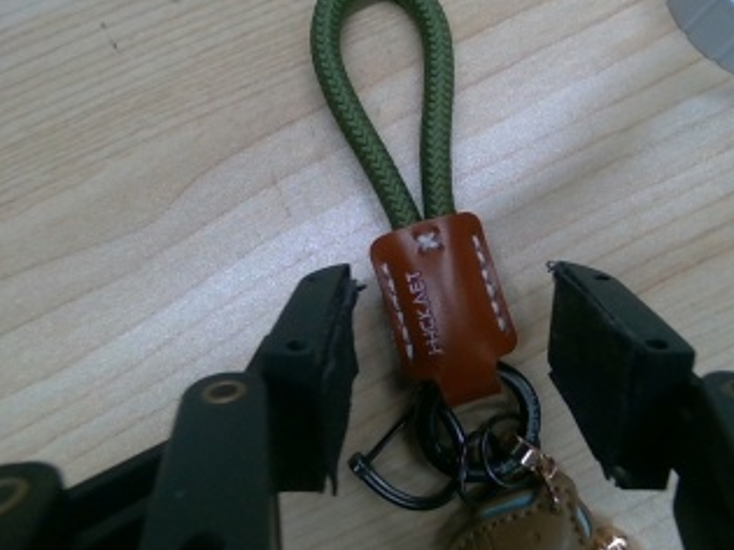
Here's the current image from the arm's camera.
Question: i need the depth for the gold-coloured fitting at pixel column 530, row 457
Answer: 108 mm

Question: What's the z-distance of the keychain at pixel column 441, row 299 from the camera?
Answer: 105 mm

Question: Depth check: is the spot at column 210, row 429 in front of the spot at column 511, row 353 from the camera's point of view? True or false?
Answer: True

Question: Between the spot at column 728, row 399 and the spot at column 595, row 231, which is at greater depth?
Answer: The spot at column 595, row 231

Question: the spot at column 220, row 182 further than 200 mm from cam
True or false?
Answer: False

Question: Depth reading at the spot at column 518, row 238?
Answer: 118 mm

